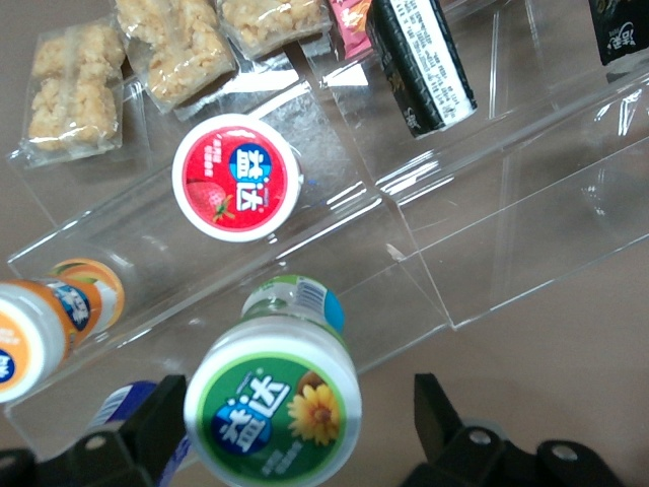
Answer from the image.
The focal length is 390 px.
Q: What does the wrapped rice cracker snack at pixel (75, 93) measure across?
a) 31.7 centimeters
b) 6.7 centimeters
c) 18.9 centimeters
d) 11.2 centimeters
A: b
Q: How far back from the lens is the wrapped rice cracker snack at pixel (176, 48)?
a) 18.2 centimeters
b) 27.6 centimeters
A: b
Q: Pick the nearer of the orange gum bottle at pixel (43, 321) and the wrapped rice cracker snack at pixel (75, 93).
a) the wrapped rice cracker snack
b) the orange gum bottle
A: b
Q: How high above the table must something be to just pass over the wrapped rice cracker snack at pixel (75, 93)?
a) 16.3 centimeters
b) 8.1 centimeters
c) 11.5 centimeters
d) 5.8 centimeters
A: d
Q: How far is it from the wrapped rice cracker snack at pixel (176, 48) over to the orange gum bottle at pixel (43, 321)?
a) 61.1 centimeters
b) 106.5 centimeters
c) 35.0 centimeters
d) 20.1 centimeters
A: d
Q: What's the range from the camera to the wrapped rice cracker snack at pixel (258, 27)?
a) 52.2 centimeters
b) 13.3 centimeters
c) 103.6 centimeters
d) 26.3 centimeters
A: d
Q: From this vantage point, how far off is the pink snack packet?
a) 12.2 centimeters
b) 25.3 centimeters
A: b
